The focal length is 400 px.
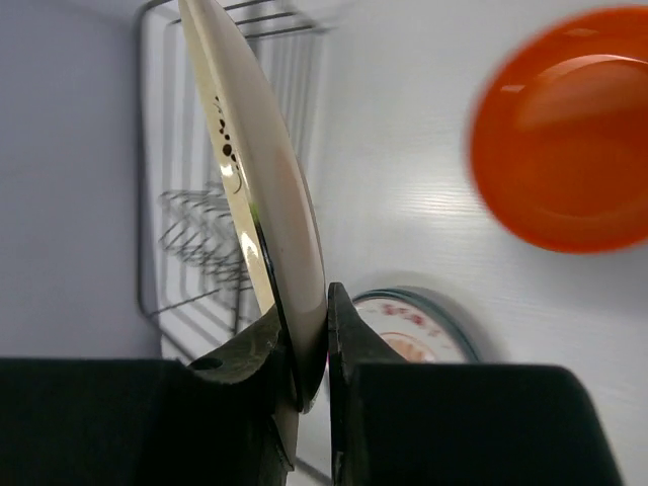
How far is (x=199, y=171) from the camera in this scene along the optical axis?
0.617 meters

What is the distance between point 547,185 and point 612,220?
0.046 m

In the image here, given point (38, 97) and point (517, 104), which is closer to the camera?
point (517, 104)

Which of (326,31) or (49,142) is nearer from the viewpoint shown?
(326,31)

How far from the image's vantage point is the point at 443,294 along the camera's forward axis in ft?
1.139

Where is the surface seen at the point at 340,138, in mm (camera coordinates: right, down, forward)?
(8, -106, 413)

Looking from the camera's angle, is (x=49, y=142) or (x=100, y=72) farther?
(x=100, y=72)

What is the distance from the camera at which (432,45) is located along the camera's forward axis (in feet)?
1.091

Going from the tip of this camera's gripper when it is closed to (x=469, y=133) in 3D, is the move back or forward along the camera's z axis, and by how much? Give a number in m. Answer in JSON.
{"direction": "forward", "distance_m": 0.153}

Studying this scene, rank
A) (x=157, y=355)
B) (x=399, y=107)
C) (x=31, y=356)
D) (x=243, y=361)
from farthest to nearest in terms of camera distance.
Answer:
(x=157, y=355) > (x=31, y=356) > (x=399, y=107) > (x=243, y=361)

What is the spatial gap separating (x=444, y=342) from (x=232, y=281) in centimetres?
34.8

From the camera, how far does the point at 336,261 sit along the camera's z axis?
0.434 meters

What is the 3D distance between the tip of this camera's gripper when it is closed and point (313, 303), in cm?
3.7

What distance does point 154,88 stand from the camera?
706mm

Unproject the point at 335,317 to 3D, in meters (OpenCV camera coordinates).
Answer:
(0.001, 0.020, 0.105)

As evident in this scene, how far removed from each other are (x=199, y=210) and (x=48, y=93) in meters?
0.375

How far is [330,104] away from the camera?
16.48 inches

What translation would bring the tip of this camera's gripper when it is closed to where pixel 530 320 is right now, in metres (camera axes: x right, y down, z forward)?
(0.155, 0.042, 0.150)

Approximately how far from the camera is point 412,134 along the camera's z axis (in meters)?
0.354

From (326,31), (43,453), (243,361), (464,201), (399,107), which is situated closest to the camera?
(43,453)

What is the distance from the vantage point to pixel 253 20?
0.493 meters

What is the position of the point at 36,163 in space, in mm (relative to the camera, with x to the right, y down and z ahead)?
(-523, -135, 693)

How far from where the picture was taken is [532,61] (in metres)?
0.271

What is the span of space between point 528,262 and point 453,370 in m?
0.295

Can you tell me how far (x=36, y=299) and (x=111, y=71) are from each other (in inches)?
17.78

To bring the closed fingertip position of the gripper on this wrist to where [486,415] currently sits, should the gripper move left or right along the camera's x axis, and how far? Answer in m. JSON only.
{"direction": "right", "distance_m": 0.018}

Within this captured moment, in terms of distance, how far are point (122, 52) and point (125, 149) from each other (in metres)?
0.192
